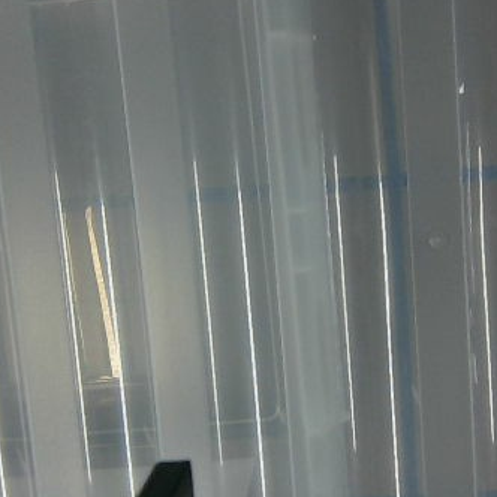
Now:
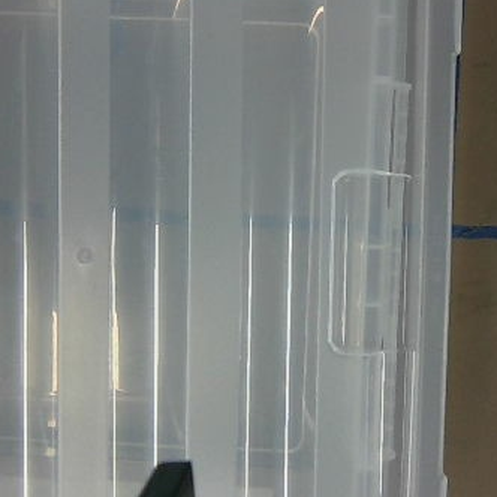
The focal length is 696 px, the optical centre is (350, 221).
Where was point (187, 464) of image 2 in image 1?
on the gripper
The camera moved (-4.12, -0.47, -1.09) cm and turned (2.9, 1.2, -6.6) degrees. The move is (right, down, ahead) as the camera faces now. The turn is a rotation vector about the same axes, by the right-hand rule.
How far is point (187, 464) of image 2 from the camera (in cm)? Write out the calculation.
Match in image 1: it moves with the camera, so can't triangulate
Estimated depth ≈ 14.5 cm
